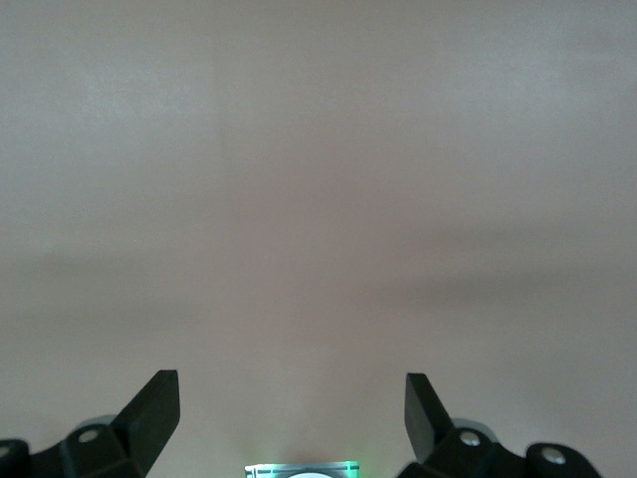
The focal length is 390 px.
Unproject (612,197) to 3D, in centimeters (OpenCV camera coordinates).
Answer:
(42.5, -6.2, 55.5)

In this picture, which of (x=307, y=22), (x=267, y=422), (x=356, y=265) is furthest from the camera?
(x=267, y=422)

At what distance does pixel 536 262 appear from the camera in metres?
0.578

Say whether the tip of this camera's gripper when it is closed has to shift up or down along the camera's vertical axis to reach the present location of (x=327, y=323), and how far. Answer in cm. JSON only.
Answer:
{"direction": "down", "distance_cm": 6.8}

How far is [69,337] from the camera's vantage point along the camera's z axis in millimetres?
598

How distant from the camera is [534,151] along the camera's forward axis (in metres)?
0.538

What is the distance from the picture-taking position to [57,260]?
0.567m

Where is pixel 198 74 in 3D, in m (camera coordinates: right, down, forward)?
(-0.162, -0.221, 0.508)

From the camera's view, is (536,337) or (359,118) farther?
(536,337)

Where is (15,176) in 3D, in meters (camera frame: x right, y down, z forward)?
(-0.430, -0.090, 0.537)

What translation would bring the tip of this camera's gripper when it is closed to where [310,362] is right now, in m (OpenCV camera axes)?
(-0.007, 0.135, 0.450)

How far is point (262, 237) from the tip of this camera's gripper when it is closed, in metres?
0.411

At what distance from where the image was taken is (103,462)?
0.096 metres

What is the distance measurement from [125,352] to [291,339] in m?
0.263

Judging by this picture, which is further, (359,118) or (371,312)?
(371,312)

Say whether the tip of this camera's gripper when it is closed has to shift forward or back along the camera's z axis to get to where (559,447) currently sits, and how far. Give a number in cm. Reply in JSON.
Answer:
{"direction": "back", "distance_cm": 6.6}

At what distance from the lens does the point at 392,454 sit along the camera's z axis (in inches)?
25.95

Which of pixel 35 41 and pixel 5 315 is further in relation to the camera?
pixel 5 315

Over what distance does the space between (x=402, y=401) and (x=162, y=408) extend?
1.880 feet

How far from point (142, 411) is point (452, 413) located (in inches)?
25.04

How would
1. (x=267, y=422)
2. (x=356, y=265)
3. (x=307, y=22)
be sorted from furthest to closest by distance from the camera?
(x=267, y=422) → (x=356, y=265) → (x=307, y=22)

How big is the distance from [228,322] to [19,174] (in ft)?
1.184

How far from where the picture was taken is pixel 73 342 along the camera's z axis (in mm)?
600

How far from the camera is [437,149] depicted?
0.536 meters

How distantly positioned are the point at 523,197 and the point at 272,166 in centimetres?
36.3

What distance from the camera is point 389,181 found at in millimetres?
546

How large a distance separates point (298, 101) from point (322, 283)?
26.2 cm
